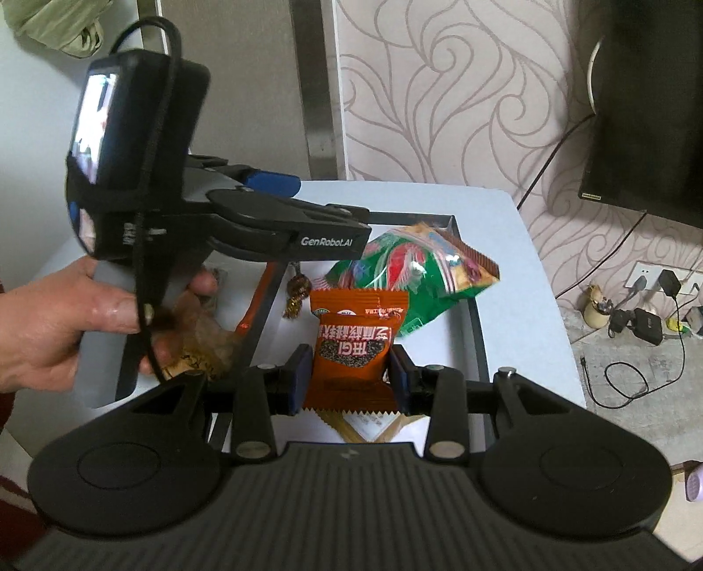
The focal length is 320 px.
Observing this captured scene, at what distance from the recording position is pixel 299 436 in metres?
0.22

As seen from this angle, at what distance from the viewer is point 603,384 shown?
0.56 m

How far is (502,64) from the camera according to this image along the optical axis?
429 millimetres

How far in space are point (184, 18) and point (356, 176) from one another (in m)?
0.49

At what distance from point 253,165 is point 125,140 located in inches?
22.81

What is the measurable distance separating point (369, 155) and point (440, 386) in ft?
1.92

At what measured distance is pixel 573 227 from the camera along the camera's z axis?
58.6 centimetres

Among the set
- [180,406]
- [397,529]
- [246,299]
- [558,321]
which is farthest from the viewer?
[246,299]

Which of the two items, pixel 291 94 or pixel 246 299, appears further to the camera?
pixel 291 94

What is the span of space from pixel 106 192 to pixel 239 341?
20.5 centimetres

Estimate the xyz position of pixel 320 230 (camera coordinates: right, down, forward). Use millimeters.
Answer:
(-13, -22, 156)

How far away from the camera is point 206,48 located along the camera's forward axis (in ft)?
1.50

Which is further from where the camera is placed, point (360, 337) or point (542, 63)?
point (542, 63)

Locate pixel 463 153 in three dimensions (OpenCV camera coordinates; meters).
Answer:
(0.215, -0.230, 0.562)

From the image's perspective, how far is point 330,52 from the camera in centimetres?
44.9

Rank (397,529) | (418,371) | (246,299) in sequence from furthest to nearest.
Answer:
(246,299) > (418,371) > (397,529)

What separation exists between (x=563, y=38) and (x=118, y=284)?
0.67 meters

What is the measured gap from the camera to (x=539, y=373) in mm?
236

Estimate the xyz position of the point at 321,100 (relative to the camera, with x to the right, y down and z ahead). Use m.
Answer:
(-0.044, -0.293, 0.494)

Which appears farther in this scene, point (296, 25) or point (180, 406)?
point (296, 25)

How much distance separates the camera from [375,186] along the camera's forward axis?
0.50 meters

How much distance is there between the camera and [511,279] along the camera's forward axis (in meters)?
0.32

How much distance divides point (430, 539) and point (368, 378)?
9.9 centimetres
